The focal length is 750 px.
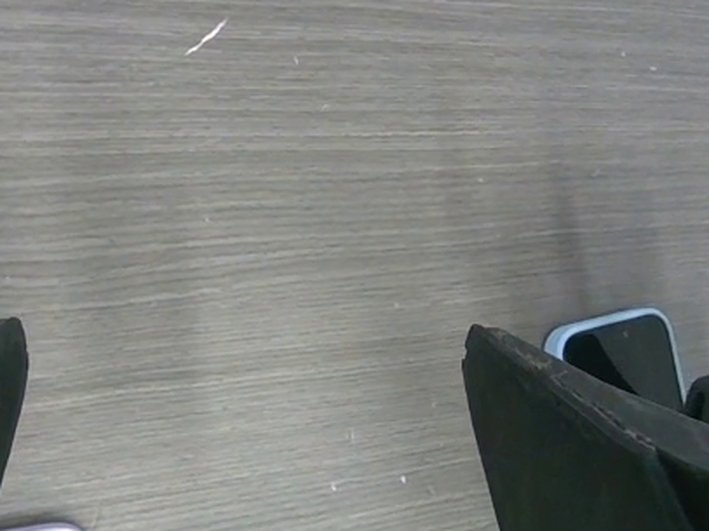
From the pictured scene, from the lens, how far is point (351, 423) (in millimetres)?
337

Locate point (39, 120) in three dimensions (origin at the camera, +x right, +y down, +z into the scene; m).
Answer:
(-0.127, -0.058, 0.287)

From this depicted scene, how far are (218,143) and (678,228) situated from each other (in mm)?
263

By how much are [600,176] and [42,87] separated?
0.930 feet

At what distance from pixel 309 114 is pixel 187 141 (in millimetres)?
59

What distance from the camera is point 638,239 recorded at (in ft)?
1.38

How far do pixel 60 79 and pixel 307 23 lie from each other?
0.12m

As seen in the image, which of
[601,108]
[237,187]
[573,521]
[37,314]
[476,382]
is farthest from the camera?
[601,108]

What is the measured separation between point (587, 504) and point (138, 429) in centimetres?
22.9

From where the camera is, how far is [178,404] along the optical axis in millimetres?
303

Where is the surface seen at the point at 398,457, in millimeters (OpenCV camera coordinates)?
(18, 86, 346)

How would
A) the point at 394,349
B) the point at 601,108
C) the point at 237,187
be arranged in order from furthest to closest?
the point at 601,108, the point at 394,349, the point at 237,187

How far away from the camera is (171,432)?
301mm

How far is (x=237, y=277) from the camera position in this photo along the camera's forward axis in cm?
31.9

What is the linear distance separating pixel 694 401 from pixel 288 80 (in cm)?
20.7

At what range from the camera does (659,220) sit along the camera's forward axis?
16.92 inches

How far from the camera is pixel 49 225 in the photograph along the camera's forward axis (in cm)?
28.6

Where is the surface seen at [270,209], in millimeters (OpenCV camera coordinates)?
(-37, -24, 329)

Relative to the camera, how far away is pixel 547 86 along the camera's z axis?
0.40m

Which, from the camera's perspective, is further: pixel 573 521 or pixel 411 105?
pixel 411 105

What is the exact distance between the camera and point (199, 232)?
313 millimetres

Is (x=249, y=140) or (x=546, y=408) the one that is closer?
(x=546, y=408)

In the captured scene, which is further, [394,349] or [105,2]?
[394,349]
